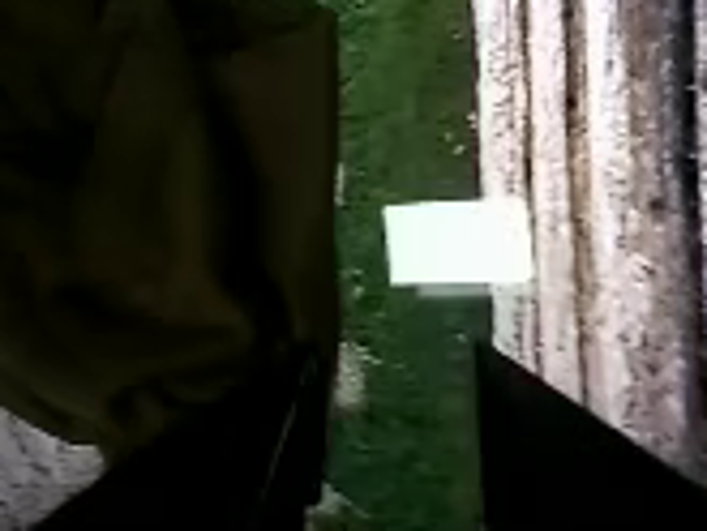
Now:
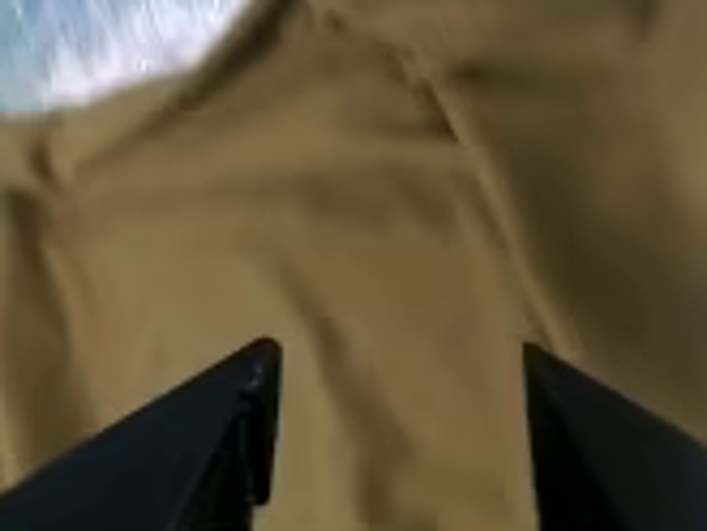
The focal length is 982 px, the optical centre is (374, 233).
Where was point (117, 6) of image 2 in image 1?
out of view
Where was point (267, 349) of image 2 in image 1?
on the gripper
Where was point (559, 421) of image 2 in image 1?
on the gripper
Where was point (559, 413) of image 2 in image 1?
on the gripper
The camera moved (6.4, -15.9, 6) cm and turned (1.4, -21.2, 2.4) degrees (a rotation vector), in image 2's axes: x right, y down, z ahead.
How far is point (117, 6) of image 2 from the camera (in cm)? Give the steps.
In image 1: out of view, so can't triangulate
Estimated depth: about 40.8 cm
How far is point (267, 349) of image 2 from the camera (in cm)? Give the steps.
In image 1: it moves with the camera, so can't triangulate
Estimated depth: about 18.7 cm
